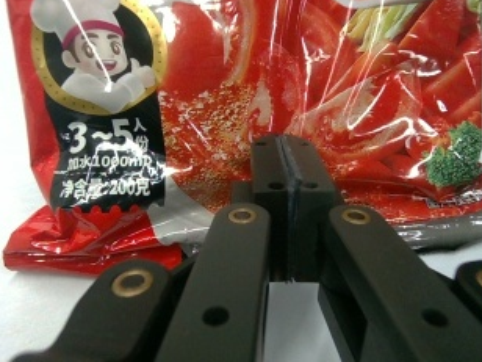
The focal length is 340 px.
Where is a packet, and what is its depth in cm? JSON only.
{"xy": [232, 63], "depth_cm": 10.3}
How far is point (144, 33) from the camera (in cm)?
9.7
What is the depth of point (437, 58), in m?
0.111
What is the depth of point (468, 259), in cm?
10.6
